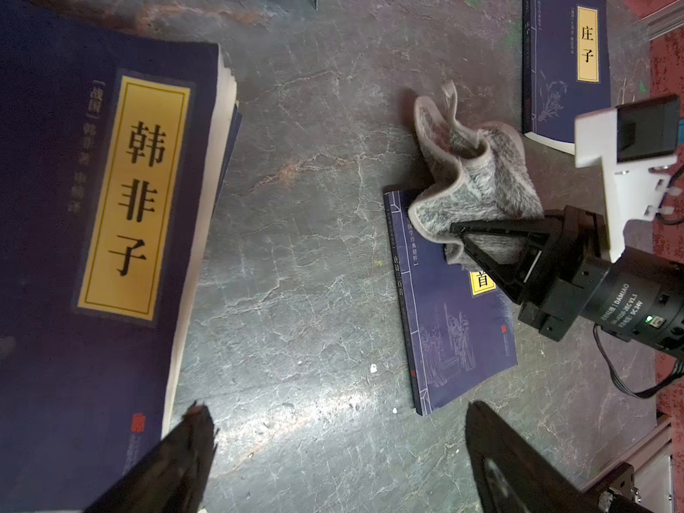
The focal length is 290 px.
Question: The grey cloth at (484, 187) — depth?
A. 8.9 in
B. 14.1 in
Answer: A.

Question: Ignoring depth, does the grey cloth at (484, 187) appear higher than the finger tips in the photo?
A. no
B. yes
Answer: B.

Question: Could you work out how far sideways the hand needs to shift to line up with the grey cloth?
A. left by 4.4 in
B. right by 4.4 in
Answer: B.

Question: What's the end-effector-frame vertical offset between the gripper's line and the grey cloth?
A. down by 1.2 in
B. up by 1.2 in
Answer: B.

